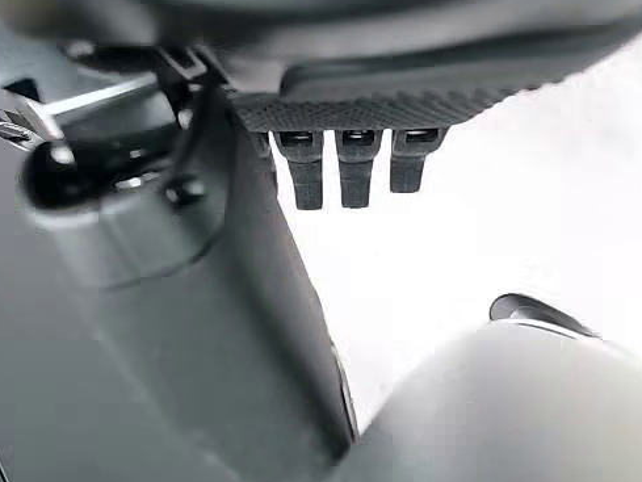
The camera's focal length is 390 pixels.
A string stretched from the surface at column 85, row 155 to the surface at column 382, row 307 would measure 24.2 inches.
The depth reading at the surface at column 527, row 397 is 4.6 inches.
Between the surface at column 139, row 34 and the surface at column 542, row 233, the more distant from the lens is the surface at column 542, row 233.
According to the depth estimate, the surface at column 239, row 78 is 2.4 inches from the camera.
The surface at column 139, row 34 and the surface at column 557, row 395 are 5.8 inches apart.
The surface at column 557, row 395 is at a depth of 5.0 inches.
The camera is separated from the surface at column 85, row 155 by 2.2 inches.
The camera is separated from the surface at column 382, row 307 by 25.4 inches.
